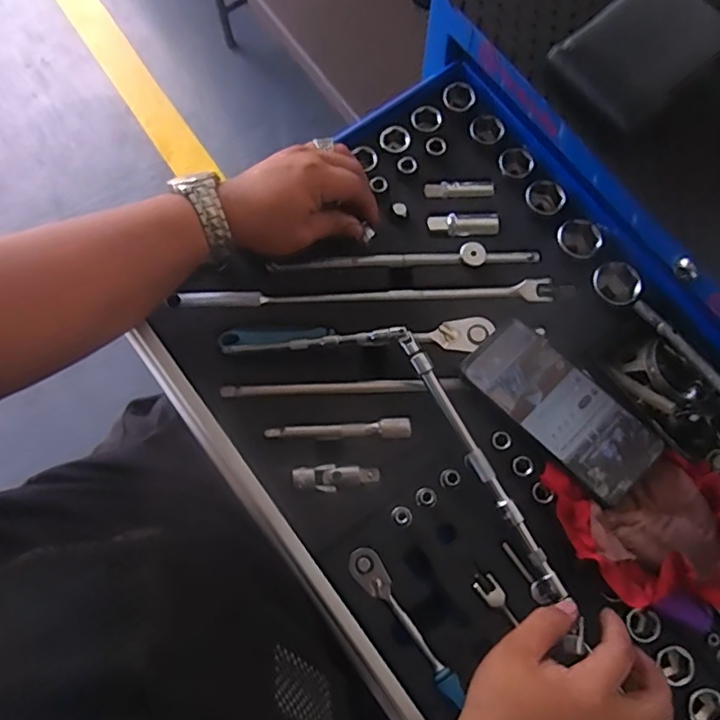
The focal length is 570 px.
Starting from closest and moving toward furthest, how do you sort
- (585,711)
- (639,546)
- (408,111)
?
(585,711), (639,546), (408,111)

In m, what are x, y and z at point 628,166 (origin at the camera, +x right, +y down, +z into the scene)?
(0.219, -0.158, 0.473)

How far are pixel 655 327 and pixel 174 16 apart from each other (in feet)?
5.656

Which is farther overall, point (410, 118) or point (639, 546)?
point (410, 118)

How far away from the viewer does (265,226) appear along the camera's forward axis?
462mm

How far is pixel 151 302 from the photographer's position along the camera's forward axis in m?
0.459

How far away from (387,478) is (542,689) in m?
0.188

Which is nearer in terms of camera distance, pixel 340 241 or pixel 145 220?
pixel 145 220

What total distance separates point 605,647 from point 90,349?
16.71 inches

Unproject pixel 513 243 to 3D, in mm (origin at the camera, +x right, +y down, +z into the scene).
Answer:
(140, -105, 525)

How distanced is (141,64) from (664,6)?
5.070 feet

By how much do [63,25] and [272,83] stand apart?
64.0 cm

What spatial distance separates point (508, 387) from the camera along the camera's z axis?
0.474 meters

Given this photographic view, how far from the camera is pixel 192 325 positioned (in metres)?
0.504

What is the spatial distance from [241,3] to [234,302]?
1397 millimetres

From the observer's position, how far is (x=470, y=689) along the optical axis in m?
0.366

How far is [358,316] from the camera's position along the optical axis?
1.662ft

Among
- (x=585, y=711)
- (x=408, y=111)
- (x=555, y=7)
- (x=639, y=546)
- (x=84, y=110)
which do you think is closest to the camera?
(x=585, y=711)

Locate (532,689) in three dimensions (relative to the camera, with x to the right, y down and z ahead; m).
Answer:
(0.108, 0.206, 0.342)

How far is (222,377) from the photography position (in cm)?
49.3

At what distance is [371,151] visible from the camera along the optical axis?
1.776ft

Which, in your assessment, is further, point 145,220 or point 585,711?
point 145,220

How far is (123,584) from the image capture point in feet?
0.665
